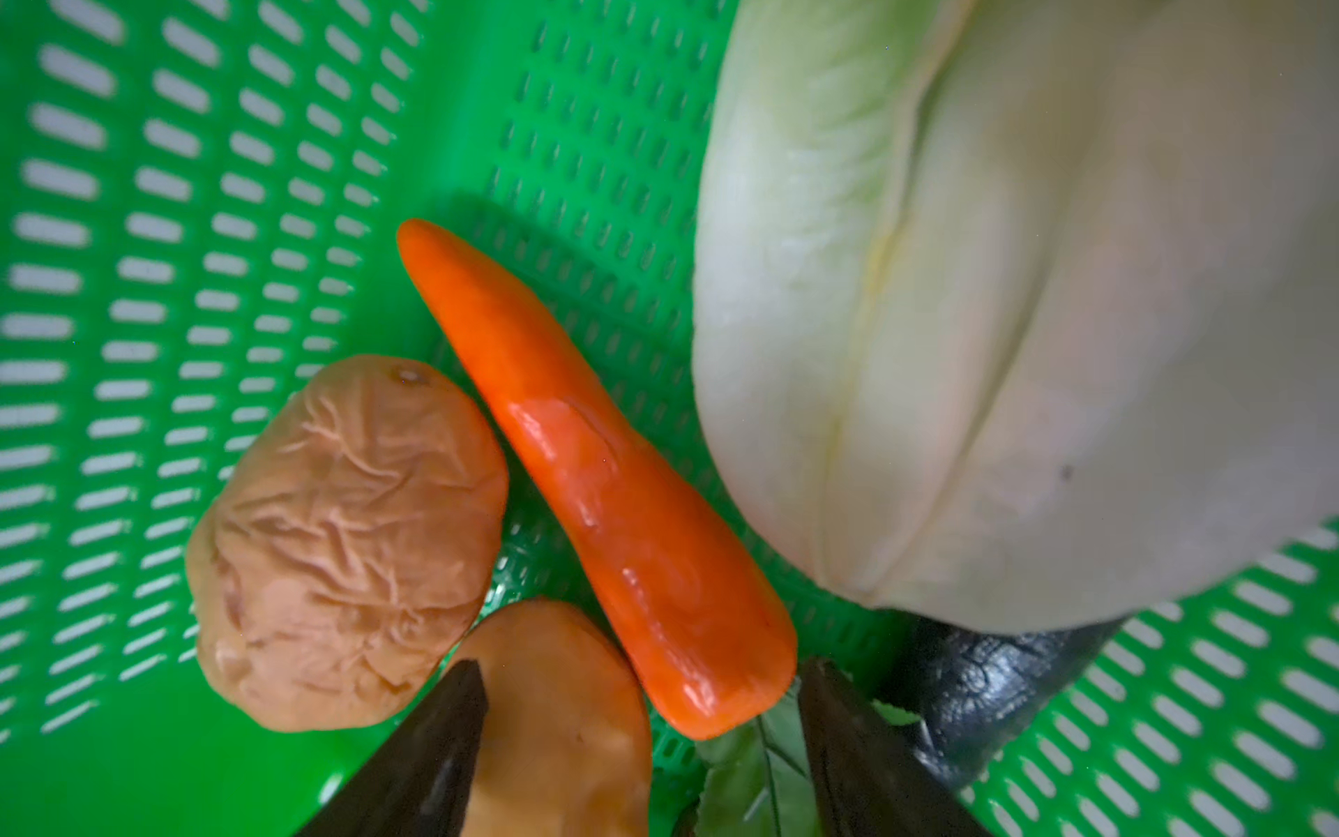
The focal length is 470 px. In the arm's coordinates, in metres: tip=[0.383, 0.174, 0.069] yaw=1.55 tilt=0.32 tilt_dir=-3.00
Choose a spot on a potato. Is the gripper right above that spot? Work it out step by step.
Potato: at (565, 724)
Where the gripper would land: (639, 646)
Error right in the picture ~ -0.015 m
Error up in the picture ~ -0.010 m
Picture right, in the arm's axes = (cos(yaw), sin(yaw)) = (cos(1.55), sin(1.55)) = (0.021, 1.000)
Picture up, in the arm's axes = (-sin(yaw), cos(yaw)) = (-1.000, 0.021)
Move = error right * picture right + error up * picture up = -0.015 * (0.021, 1.000) + (-0.010) * (-1.000, 0.021) = (0.010, -0.015) m
Target = tip + move = (0.383, 0.174) + (0.010, -0.015) = (0.393, 0.159) m
Length of the move = sqrt(0.010**2 + (-0.015)**2) = 0.018 m
Lined up (within 0.02 m)? 0.018 < 0.02, so yes
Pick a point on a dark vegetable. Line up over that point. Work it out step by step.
Dark vegetable: at (992, 681)
Where the gripper would land: (639, 646)
Error right in the picture ~ 0.087 m
Error up in the picture ~ -0.014 m
Picture right, in the arm's axes = (cos(yaw), sin(yaw)) = (cos(1.55), sin(1.55)) = (0.021, 1.000)
Picture up, in the arm's axes = (-sin(yaw), cos(yaw)) = (-1.000, 0.021)
Move = error right * picture right + error up * picture up = 0.087 * (0.021, 1.000) + (-0.014) * (-1.000, 0.021) = (0.016, 0.087) m
Target = tip + move = (0.383, 0.174) + (0.016, 0.087) = (0.399, 0.261) m
Length of the move = sqrt(0.016**2 + 0.087**2) = 0.088 m
Lined up already (within 0.02 m)? 0.088 >= 0.02, so no
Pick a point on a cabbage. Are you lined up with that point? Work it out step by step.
Cabbage: at (1015, 290)
Where the gripper would land: (639, 646)
Error right in the picture ~ 0.044 m
Error up in the picture ~ 0.070 m
Picture right, in the arm's axes = (cos(yaw), sin(yaw)) = (cos(1.55), sin(1.55)) = (0.021, 1.000)
Picture up, in the arm's axes = (-sin(yaw), cos(yaw)) = (-1.000, 0.021)
Move = error right * picture right + error up * picture up = 0.044 * (0.021, 1.000) + 0.070 * (-1.000, 0.021) = (-0.069, 0.045) m
Target = tip + move = (0.383, 0.174) + (-0.069, 0.045) = (0.314, 0.219) m
Length of the move = sqrt((-0.069)**2 + 0.045**2) = 0.082 m
Lined up (within 0.02 m)? 0.082 >= 0.02, so no
